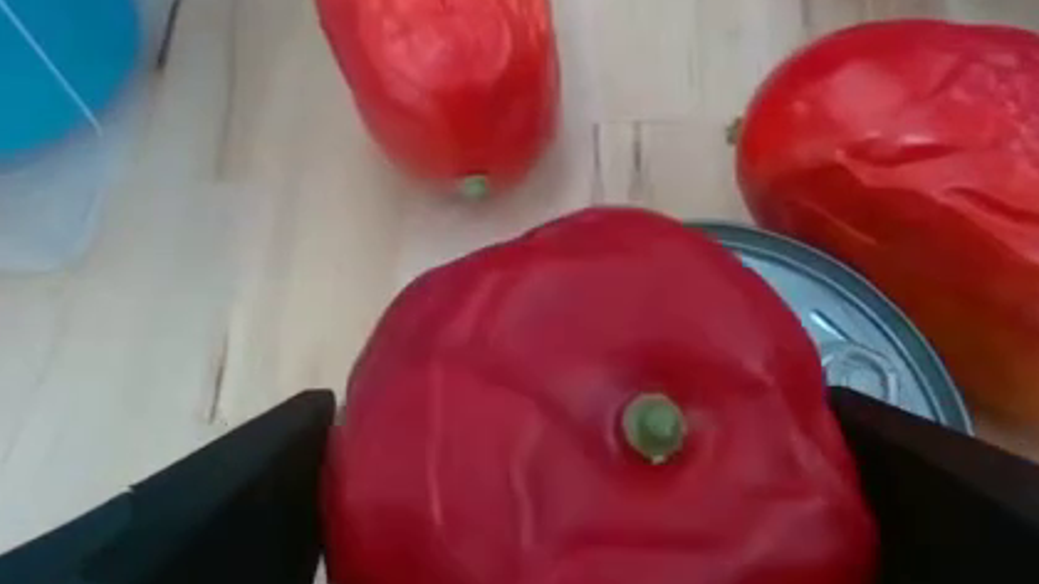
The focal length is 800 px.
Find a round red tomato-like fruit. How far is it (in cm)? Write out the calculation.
Pixel: (602, 461)
Edges: (327, 465), (854, 465)
Span in the image = 854 − 327 = 527 px
Actual span ≈ 5.5 cm
Distance = focal length × actual span ÷ span in the image = 800 × 5.5 ÷ 527 = 8.3 cm
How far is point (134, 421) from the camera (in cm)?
18.2
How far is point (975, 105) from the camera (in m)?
0.130
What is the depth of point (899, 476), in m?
0.086
